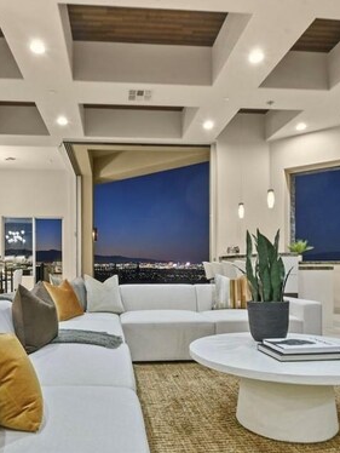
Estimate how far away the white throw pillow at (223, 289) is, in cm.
398.0
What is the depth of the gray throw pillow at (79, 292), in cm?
383.6
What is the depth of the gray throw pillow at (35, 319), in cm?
221.5
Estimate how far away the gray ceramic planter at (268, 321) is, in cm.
219.7
